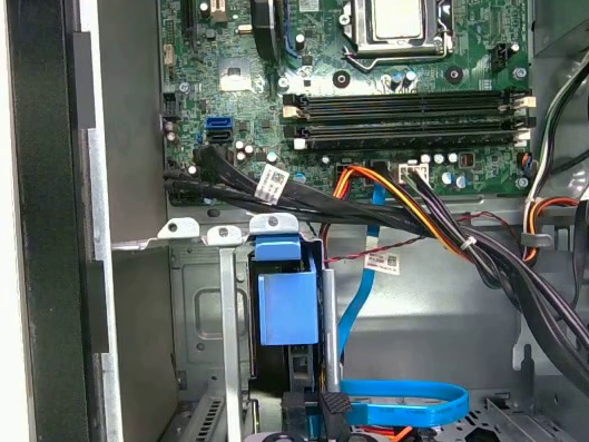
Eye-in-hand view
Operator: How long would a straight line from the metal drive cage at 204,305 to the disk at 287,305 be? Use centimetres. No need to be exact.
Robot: 17 cm.
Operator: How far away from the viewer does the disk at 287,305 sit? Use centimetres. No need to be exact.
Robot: 16 cm.
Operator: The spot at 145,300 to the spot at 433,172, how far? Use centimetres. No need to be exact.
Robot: 20 cm.
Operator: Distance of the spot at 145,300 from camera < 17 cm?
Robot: No.
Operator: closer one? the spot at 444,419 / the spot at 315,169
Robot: The spot at 444,419.
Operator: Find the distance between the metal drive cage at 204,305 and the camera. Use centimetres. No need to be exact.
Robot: 31 cm.
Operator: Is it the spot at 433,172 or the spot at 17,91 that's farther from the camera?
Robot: The spot at 433,172.
